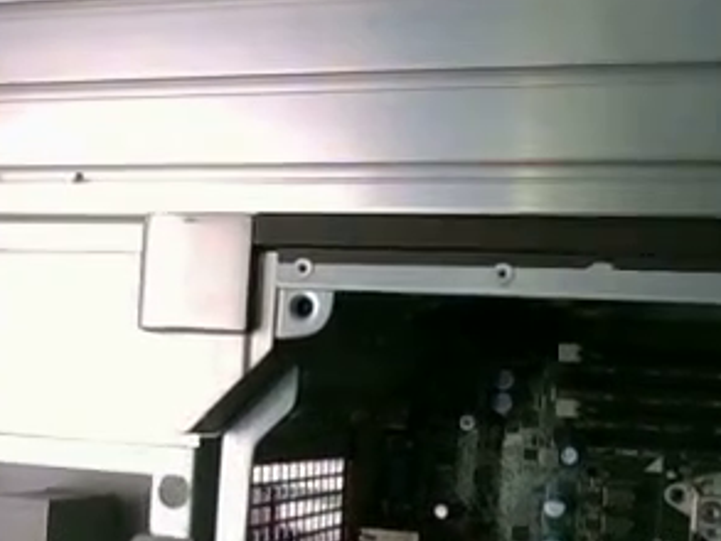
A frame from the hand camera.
Prompt: If you measured straight from the surface at (47, 67) to the surface at (510, 30) with a ruler, what would you get, in cm? Reply in plain English.
Response: Close to 22.2 cm.

Prompt: What distance is the surface at (594, 443) from the camera at, in cm? Reply in plain English.
Response: Looks like 34.7 cm.

Prompt: Estimate the true distance between the surface at (500, 296) and the surface at (222, 237). Use cm. Reply in plain English.
Response: 7.1 cm

